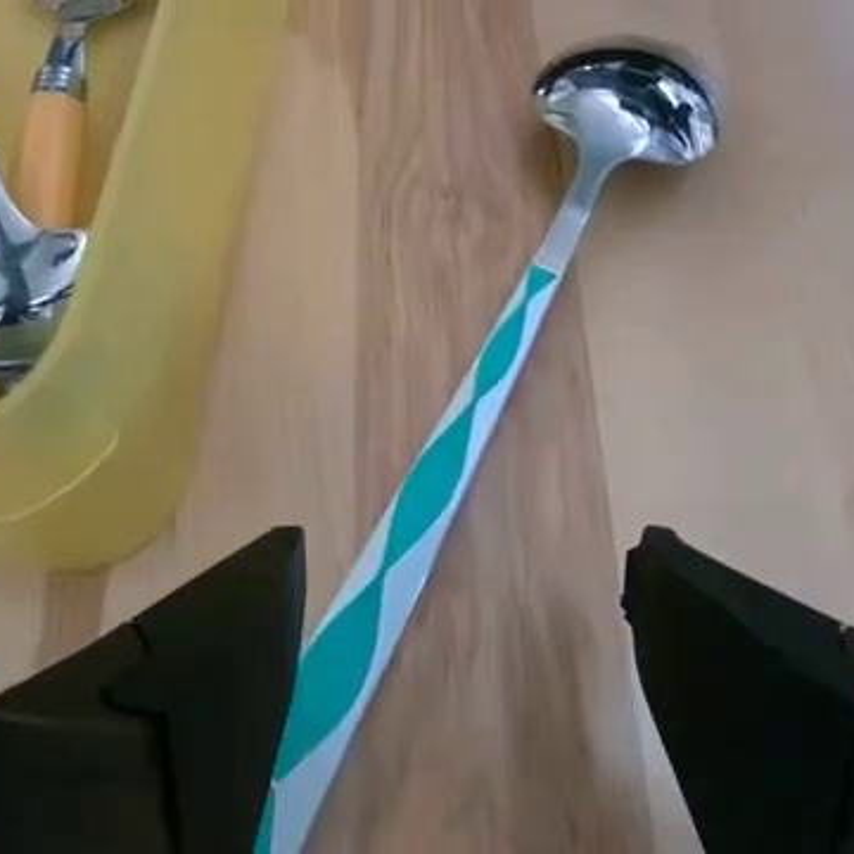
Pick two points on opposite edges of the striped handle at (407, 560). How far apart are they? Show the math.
Physical size ≈ 1.1 cm
Opposite edges: (368, 542), (431, 571)
Size in pixels = √((431 - 368)² + (571 - 542)²) = 69 px
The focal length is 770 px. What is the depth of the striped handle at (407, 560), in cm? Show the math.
Distance from the camera = focal length × physical size / size in pixels = 770 × 1.1 / 69 = 12.3 cm
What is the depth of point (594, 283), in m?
0.162
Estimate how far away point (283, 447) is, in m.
0.147
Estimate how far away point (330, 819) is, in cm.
12.0
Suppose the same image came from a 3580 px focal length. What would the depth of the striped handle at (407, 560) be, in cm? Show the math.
Distance from the camera = focal length × physical size / size in pixels = 3580 × 1.1 / 69 = 57.1 cm
